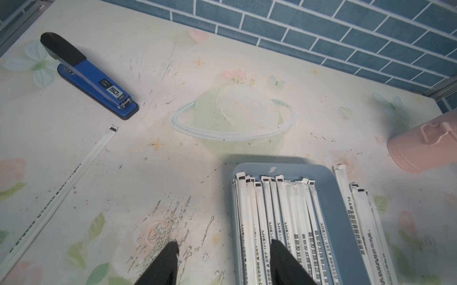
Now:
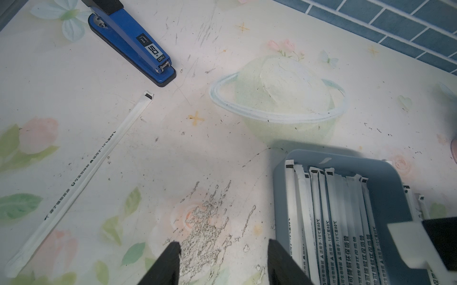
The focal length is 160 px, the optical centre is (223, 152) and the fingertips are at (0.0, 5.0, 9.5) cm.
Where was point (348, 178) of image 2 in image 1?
[297, 183]
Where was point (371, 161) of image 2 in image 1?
[312, 166]
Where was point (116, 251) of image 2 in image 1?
[80, 273]
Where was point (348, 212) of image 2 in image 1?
[297, 213]
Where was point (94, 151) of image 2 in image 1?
[60, 183]
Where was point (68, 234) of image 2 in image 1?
[34, 263]
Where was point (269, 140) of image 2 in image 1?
[225, 156]
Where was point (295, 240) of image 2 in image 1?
[248, 243]
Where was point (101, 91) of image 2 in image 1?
[68, 129]
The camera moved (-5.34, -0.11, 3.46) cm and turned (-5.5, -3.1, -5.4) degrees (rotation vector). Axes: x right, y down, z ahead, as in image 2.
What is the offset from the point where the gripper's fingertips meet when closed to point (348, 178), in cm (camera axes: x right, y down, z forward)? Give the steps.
In image 1: (297, 183)
Lens distortion: small
With the camera's turn undone = (297, 183) rotated by (5.5, 3.1, 5.4) degrees = (304, 175)
Disparity in x = 304 − 348 = -44 px
Pixels from centre = 304 − 223 = 81 px
Depth = (focal length × move right − pixels from centre × move ahead) / disparity = (160 × (-5.34) − 81 × 3.46) / (-44) = (-854.4 − 280.26) / (-44) = -1134.66 / (-44) = 25.8 cm
Right of the camera ≈ 20.2 cm
Down from the camera ≈ 4.0 cm
From the fingertips = (right, down, depth) − fingertips = (20.2, 4.0, 25.8) − (0.0, 5.0, 9.5) = (20.2, -1.0, 16.3) cm
Between the fingers? no
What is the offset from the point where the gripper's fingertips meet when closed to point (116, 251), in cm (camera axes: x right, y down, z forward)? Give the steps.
In image 1: (80, 273)
Lens distortion: small
With the camera's turn undone = (80, 273) rotated by (5.5, 3.1, 5.4) degrees = (94, 234)
Disparity in x = 94 − 116 = -22 px
Pixels from centre = 94 − 223 = -129 px
Depth = (focal length × move right − pixels from centre × move ahead) / disparity = (160 × (-5.34) − (-129) × 3.46) / (-22) = (-854.4 − (-446.34)) / (-22) = -408.06 / (-22) = 18.5 cm
Right of the camera ≈ -12.4 cm
Down from the camera ≈ 10.7 cm
From the fingertips = (right, down, depth) − fingertips = (-12.4, 10.7, 18.5) − (0.0, 5.0, 9.5) = (-12.4, 5.7, 9.0) cm
Between the fingers? no
